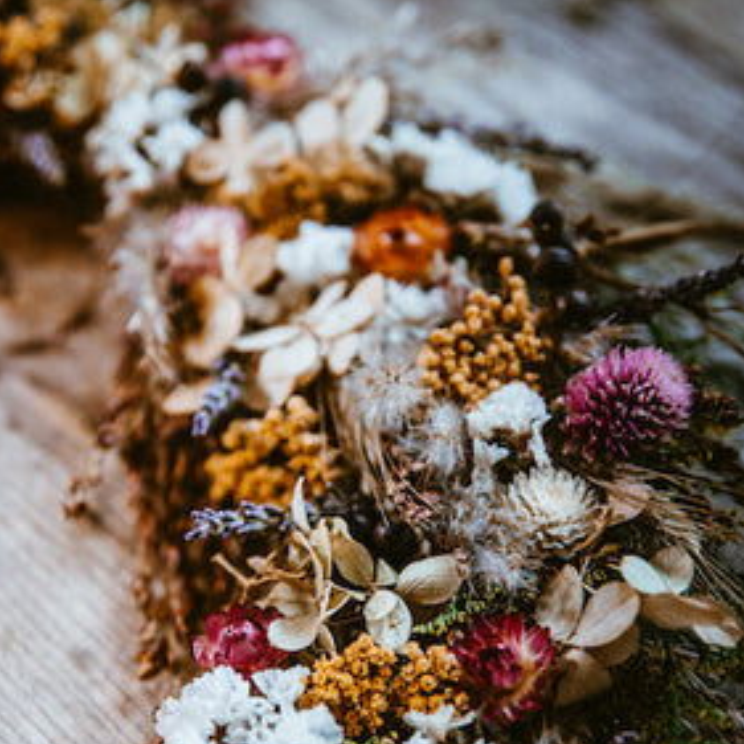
Distance, the yellow yarrow cluster near [382, 684] to the beige dried petal near [695, 618] in mm?
approx. 55 mm

Distance, the lavender sprig near [236, 522] to the pink globe amaranth flower near [628, 401] in mm?
approx. 76 mm

need width of the pink globe amaranth flower near [628, 401]
In mm, please.
approx. 24 mm

How long does the yellow yarrow cluster near [382, 684] measure from end to end in mm?
approx. 28 mm

What's the span of the beige dried petal near [695, 618] along its longest direction in mm?
approx. 17 mm

